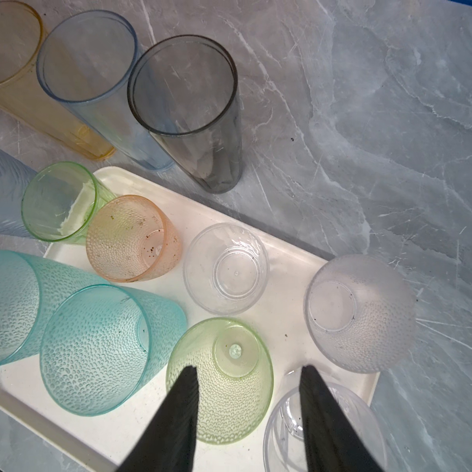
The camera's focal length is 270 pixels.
Hey, the gripper's getting a bit close to the tall teal tumbler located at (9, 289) — which way should it scoot sideways to line up?
Answer:
left
In the camera frame, which vertical direction should the end effector take to move toward the tray located at (98, 439): up or down?
Answer:
down
To place the tall teal tumbler at the tray located at (98, 439), which direction across the image would it travel, left or right?
Answer:
right
Measured from the tall teal tumbler, is the tray located at (98, 439) up or down in the camera frame?
Answer:
down
